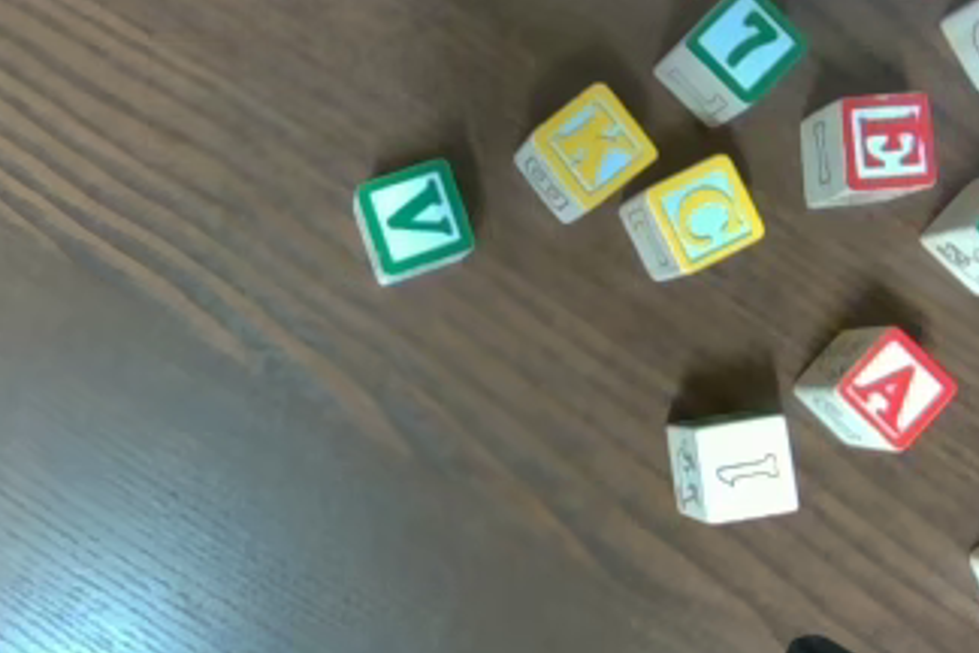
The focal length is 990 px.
**Any idea how wide the cube located at (880, 385) is? Answer in metres. Tell me briefly.**
To grasp the cube located at (880, 385), the gripper must open about 0.039 meters.

**What is the distance between the camera and the cube located at (880, 385)? Answer in metres. Tell me briefly.**
Along the camera's viewing axis, the cube located at (880, 385) is 0.306 meters out.

